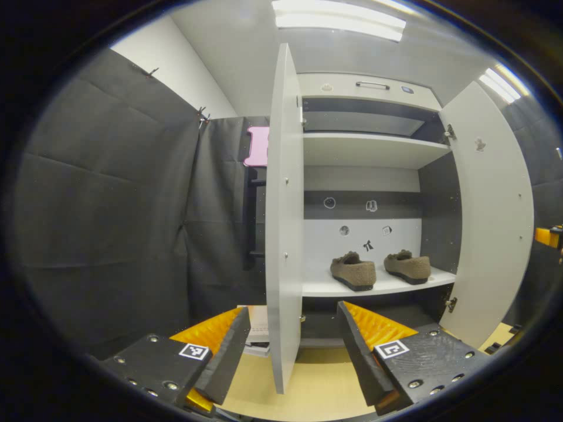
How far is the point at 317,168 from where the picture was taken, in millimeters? 701
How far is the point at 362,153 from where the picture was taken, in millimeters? 564
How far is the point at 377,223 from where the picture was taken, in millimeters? 656
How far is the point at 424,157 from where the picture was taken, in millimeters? 517
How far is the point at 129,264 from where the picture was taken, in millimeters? 602
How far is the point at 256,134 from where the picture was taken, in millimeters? 1057
